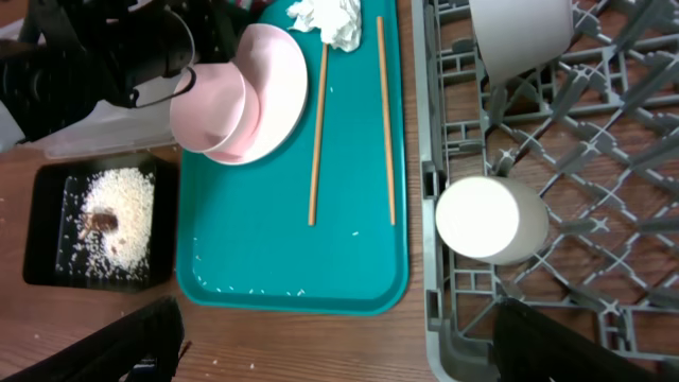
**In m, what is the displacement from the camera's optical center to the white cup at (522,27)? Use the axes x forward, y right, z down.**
(0.195, 0.106, -0.093)

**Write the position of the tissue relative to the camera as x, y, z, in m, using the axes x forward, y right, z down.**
(0.381, 0.007, -0.179)

